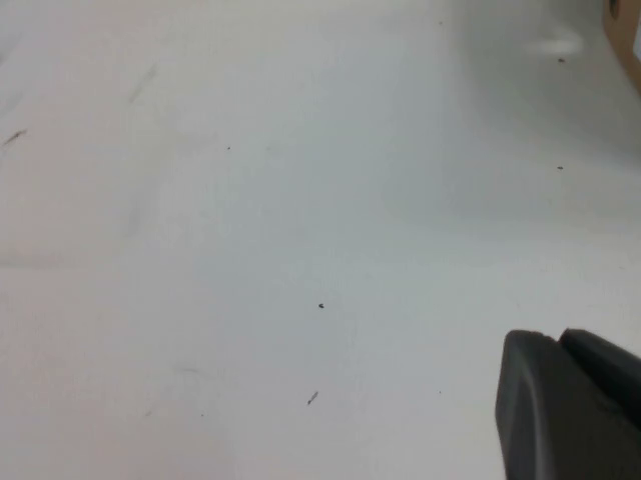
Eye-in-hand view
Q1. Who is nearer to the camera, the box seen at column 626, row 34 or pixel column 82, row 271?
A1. pixel column 82, row 271

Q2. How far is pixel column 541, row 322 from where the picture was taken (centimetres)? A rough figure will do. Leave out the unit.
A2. 27

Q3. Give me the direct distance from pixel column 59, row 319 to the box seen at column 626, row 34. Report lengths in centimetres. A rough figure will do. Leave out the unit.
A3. 41

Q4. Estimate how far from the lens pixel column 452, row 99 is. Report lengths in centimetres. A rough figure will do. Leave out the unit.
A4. 42

